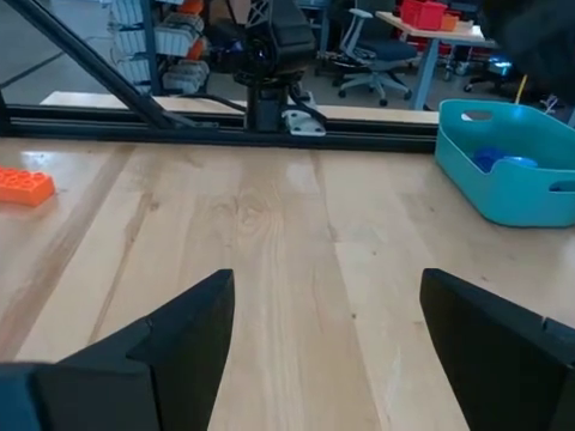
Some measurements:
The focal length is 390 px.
Q1. Need the left-right offset of the teal tray at [524, 196] wrt the fingertips. I need it in mm. Tell me briefly.
A1. Estimate: 223 mm to the right.

Q2. Need the left-right offset of the orange-red block at [5, 184] wrt the fingertips. I need it in mm. Tell me briefly.
A2. Estimate: 290 mm to the left.

Q3. tcp to the orange-red block at [5, 184] along the approach axis, how far
I need it in mm. Tell me briefly.
A3. Around 265 mm forward.

Q4. Distance from the jaw tips to the teal tray at [524, 196] along the approach axis (mm)? Tell me briefly.
A4. 274 mm in the pointing direction.

